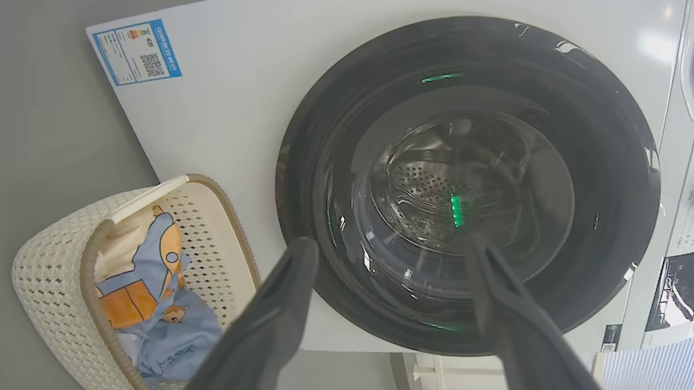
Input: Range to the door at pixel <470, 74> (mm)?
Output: It's roughly 392 mm from the lens.
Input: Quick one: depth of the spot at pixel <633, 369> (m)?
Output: About 1.502 m from the camera.
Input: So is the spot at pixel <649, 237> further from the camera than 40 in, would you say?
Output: No.
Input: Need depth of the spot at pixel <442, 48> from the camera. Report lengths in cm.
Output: The spot at pixel <442, 48> sits about 37.2 cm away.
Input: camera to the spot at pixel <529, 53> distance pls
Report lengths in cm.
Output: 35.3 cm or so.
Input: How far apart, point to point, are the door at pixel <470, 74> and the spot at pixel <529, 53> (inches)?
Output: It's about 2.6 in.
